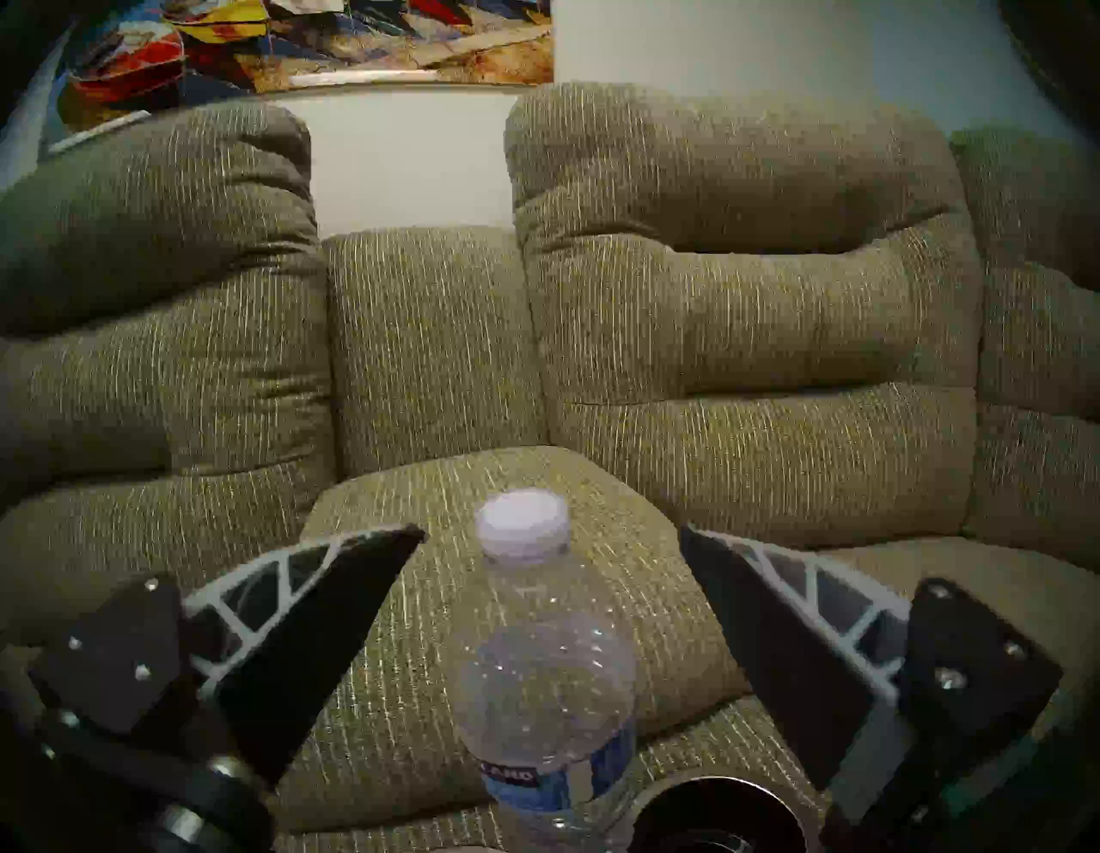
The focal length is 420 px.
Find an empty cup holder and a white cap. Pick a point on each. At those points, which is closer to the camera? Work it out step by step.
Empty cup holder: pixel (713, 816), depth ~ 18.6 cm
White cap: pixel (523, 523), depth ~ 11.9 cm
Compare the depths: 11.9 < 18.6
Answer: white cap
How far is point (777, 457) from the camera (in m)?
0.509
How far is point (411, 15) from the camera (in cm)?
70.1
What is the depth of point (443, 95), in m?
0.778
